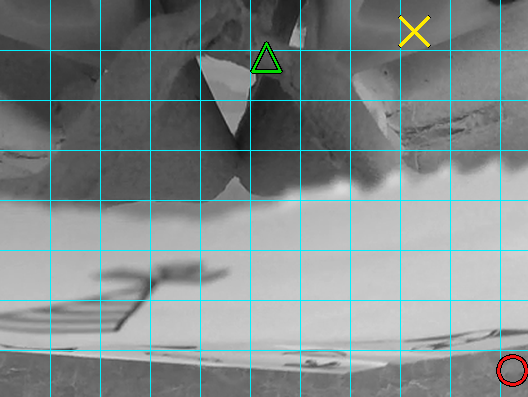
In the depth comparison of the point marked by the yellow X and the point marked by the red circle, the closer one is the point marked by the yellow X.
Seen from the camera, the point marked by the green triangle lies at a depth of 0.076 metres.
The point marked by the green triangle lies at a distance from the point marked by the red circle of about 0.433 metres.
